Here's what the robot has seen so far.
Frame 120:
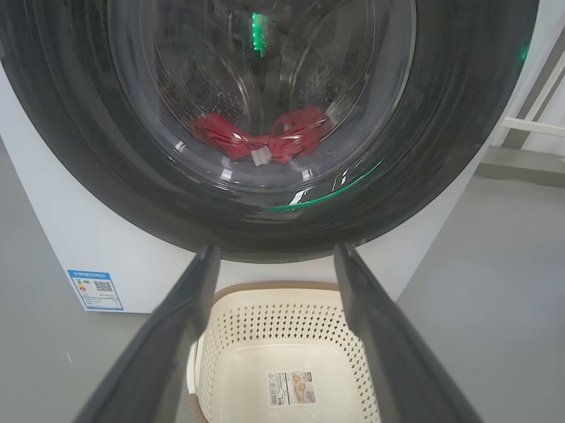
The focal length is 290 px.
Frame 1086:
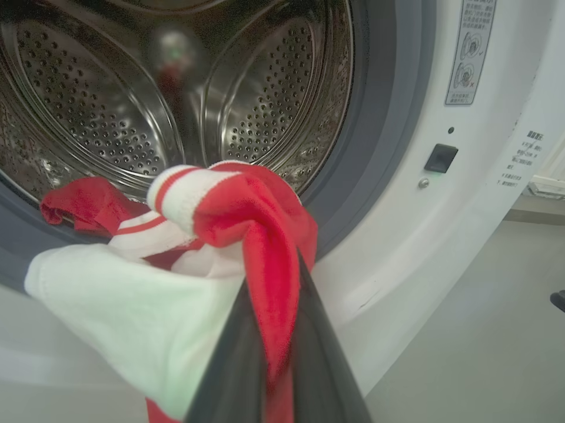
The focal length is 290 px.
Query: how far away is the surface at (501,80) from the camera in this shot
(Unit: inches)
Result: 8
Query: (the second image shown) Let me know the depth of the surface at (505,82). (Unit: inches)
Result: 8
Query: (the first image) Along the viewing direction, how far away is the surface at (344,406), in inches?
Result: 19
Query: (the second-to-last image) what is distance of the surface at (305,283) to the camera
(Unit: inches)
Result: 20
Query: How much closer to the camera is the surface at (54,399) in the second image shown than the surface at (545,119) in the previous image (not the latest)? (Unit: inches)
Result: 39
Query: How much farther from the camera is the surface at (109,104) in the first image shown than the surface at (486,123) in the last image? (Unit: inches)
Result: 3
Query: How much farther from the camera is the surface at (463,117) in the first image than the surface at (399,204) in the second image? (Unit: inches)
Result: 3
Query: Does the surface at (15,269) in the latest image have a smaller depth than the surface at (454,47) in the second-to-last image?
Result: Yes
